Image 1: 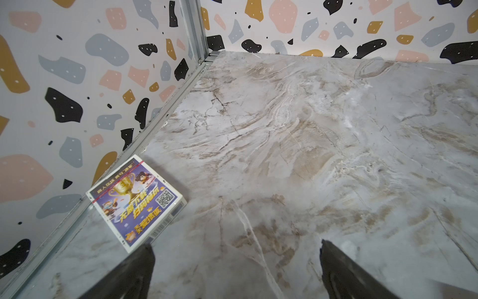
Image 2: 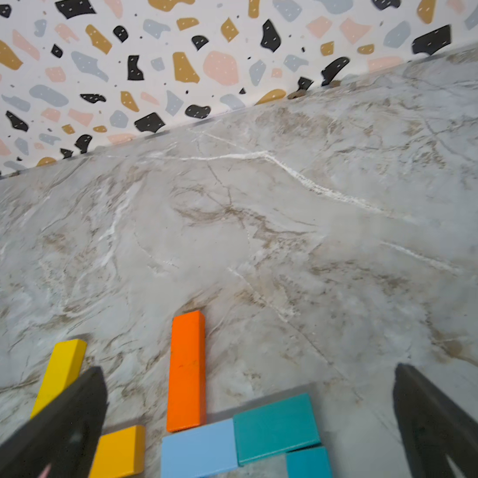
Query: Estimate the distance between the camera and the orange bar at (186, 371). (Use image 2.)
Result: 10.1 in
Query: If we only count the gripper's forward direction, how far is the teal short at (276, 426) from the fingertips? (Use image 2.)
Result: 2.6 in
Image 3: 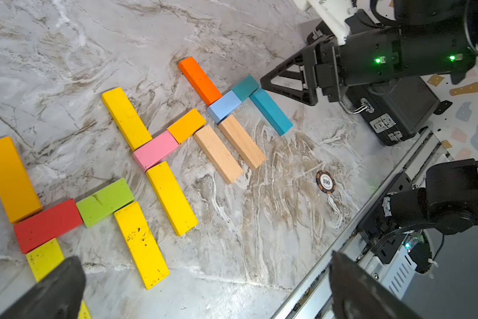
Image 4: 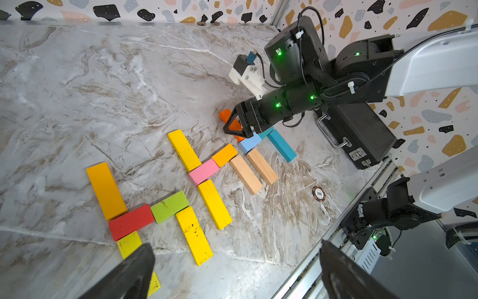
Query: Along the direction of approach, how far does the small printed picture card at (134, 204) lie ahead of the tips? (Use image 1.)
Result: 2.6 in
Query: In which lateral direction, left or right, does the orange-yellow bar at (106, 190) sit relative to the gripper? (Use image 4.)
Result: left
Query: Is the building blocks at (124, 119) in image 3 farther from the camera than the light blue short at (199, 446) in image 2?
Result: yep
